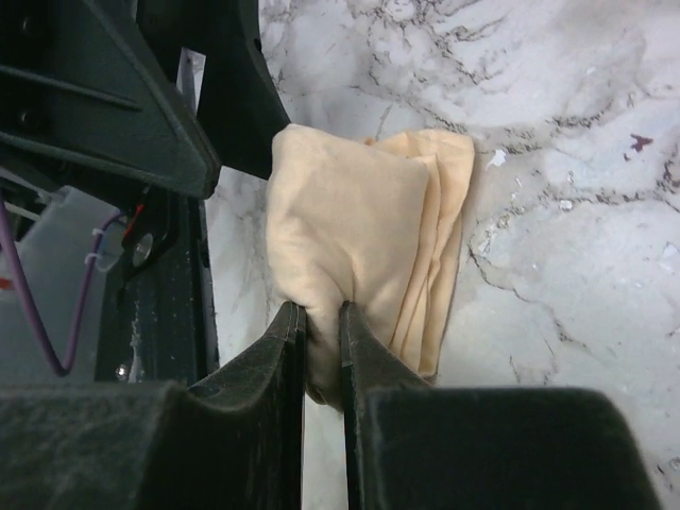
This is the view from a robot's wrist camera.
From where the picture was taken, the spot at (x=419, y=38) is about 9 inches away.
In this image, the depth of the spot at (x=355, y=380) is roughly 3 inches.
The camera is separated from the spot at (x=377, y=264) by 6 inches.
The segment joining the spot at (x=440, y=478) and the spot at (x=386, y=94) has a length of 9 inches.
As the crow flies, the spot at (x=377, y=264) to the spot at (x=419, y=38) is 6 inches.
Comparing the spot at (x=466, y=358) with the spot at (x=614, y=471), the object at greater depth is the spot at (x=466, y=358).
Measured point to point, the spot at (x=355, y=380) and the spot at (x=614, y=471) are 2 inches apart.
